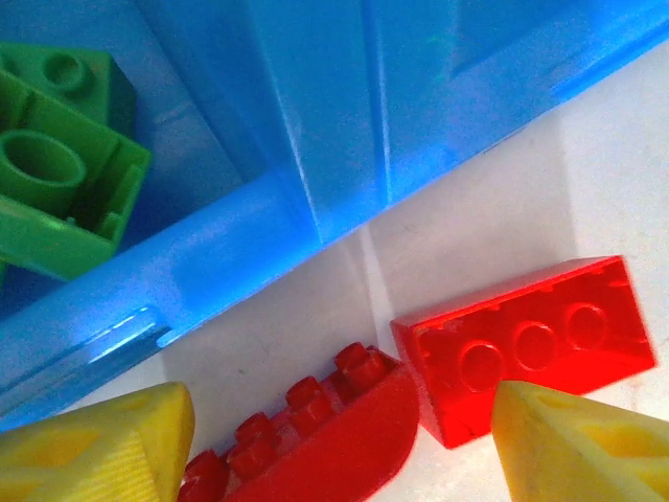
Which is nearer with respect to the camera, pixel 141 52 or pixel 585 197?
pixel 141 52

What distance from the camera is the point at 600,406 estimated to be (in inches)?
2.98

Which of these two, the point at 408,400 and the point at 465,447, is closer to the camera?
the point at 408,400

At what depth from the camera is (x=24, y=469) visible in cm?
6.0

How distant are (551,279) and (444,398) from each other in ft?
0.14

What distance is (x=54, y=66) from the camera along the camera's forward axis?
8.9 cm

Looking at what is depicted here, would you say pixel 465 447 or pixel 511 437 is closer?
pixel 511 437

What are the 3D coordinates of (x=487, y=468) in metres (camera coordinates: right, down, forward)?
(0.046, 0.066, 0.124)

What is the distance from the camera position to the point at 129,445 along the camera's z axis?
69 millimetres

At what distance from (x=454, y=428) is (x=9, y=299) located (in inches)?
4.70

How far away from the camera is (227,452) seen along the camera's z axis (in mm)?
111

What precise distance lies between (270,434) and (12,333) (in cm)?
5.7

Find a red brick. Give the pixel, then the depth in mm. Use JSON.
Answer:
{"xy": [528, 350], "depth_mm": 107}

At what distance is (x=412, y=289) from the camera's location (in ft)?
0.41

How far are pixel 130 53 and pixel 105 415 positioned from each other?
9.5cm

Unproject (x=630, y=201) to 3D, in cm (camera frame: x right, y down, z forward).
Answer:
(10.1, -1.7, 13.9)

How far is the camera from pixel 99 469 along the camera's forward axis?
61mm

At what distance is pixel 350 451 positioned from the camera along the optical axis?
0.09 meters
